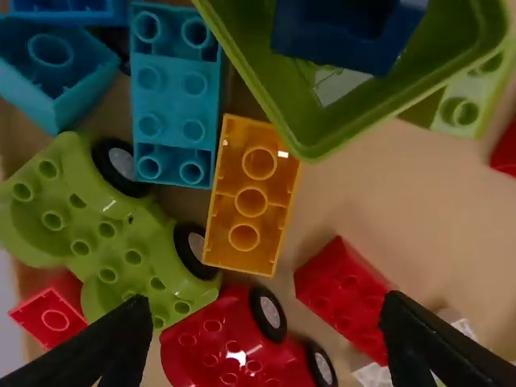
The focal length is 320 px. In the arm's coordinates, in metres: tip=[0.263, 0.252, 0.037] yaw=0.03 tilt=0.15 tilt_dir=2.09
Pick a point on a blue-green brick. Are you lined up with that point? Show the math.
Blue-green brick: pixel (175, 97)
Going straight down, the gripper lands at: (273, 246)
Error right in the picture: about -0.035 m
Error up in the picture: about 0.061 m
Picture right, in the arm's axes = (cos(yaw), sin(yaw)) = (cos(0.03), sin(0.03)) = (1.000, 0.030)
Picture up, in the arm's axes = (-sin(yaw), cos(yaw)) = (-0.030, 1.000)
Move = error right * picture right + error up * picture up = -0.035 * (1.000, 0.030) + 0.061 * (-0.030, 1.000) = (-0.037, 0.060) m
Target = tip + move = (0.263, 0.252) + (-0.037, 0.060) = (0.226, 0.312) m
Length of the move = sqrt((-0.037)^2 + 0.060^2) = 0.070 m
Lined up (within 0.02 m)? 0.070 >= 0.02, so no
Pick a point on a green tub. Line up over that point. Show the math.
Green tub: pixel (314, 137)
Going straight down, the gripper lands at: (273, 246)
Error right in the picture: about 0.014 m
Error up in the picture: about 0.049 m
Picture right, in the arm's axes = (cos(yaw), sin(yaw)) = (cos(0.03), sin(0.03)) = (1.000, 0.030)
Picture up, in the arm's axes = (-sin(yaw), cos(yaw)) = (-0.030, 1.000)
Move = error right * picture right + error up * picture up = 0.014 * (1.000, 0.030) + 0.049 * (-0.030, 1.000) = (0.013, 0.049) m
Target = tip + move = (0.263, 0.252) + (0.013, 0.049) = (0.276, 0.301) m
Length of the move = sqrt(0.013^2 + 0.049^2) = 0.051 m
Lined up to begin with (within 0.02 m)? 0.051 >= 0.02, so no
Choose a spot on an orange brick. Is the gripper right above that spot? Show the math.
Orange brick: pixel (251, 196)
Going straight down, the gripper lands at: (273, 246)
Error right in the picture: about -0.009 m
Error up in the picture: about 0.021 m
Picture right, in the arm's axes = (cos(yaw), sin(yaw)) = (cos(0.03), sin(0.03)) = (1.000, 0.030)
Picture up, in the arm's axes = (-sin(yaw), cos(yaw)) = (-0.030, 1.000)
Move = error right * picture right + error up * picture up = -0.009 * (1.000, 0.030) + 0.021 * (-0.030, 1.000) = (-0.010, 0.021) m
Target = tip + move = (0.263, 0.252) + (-0.010, 0.021) = (0.253, 0.273) m
Length of the move = sqrt((-0.010)^2 + 0.021^2) = 0.023 m
Lined up (within 0.02 m)? 0.023 >= 0.02, so no
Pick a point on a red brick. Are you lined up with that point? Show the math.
Red brick: pixel (343, 297)
Going straight down, the gripper lands at: (273, 246)
Error right in the picture: about 0.033 m
Error up in the picture: about -0.031 m
Picture right, in the arm's axes = (cos(yaw), sin(yaw)) = (cos(0.03), sin(0.03)) = (1.000, 0.030)
Picture up, in the arm's axes = (-sin(yaw), cos(yaw)) = (-0.030, 1.000)
Move = error right * picture right + error up * picture up = 0.033 * (1.000, 0.030) + (-0.031) * (-0.030, 1.000) = (0.034, -0.030) m
Target = tip + move = (0.263, 0.252) + (0.034, -0.030) = (0.297, 0.222) m
Length of the move = sqrt(0.034^2 + (-0.030)^2) = 0.045 m
Lined up (within 0.02 m)? 0.045 >= 0.02, so no
